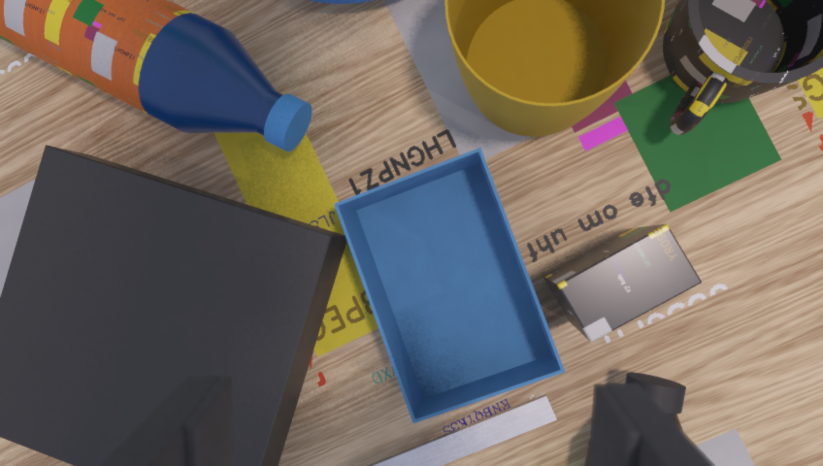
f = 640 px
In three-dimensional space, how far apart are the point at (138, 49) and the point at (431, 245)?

0.194 m

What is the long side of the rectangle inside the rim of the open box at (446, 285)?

0.120 m

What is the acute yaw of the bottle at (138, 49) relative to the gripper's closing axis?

26°

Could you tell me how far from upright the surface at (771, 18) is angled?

90°

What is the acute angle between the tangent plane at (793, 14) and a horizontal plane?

85°

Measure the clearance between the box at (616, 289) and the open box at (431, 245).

0.009 m

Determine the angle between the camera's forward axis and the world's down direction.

7°

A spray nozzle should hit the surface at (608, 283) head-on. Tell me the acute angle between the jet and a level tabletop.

90°

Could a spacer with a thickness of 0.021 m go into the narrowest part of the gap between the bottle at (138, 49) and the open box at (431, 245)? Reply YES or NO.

YES

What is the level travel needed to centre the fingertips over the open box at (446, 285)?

0.017 m

